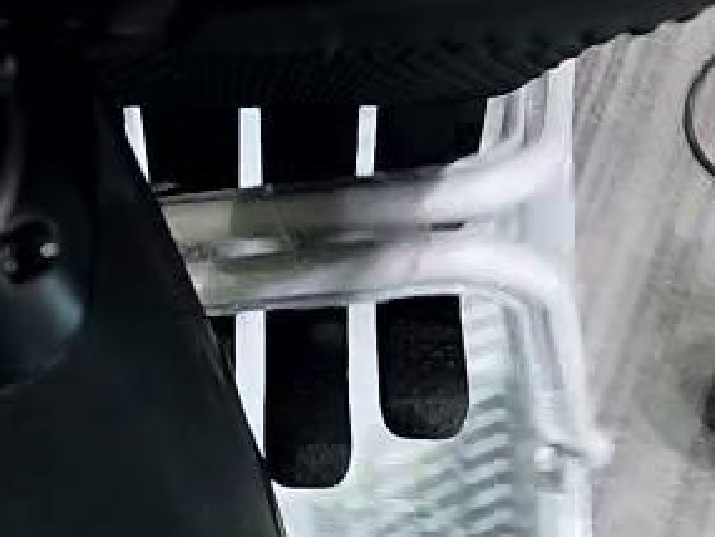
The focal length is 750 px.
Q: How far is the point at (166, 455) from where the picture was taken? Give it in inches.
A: 2.4 in
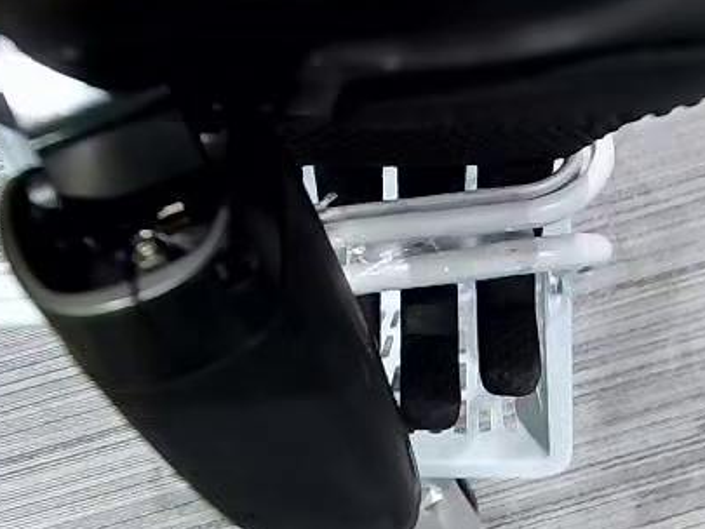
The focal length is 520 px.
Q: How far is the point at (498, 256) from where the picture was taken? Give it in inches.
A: 4.6 in
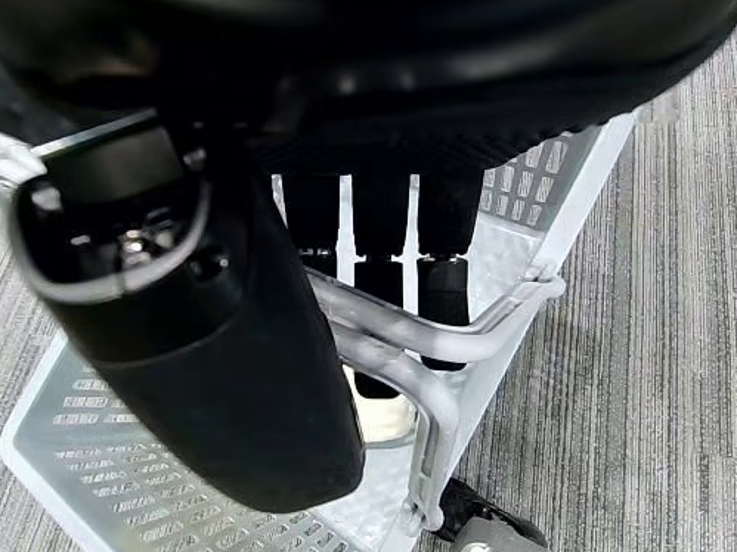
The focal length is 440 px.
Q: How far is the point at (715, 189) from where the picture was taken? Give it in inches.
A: 26.2 in
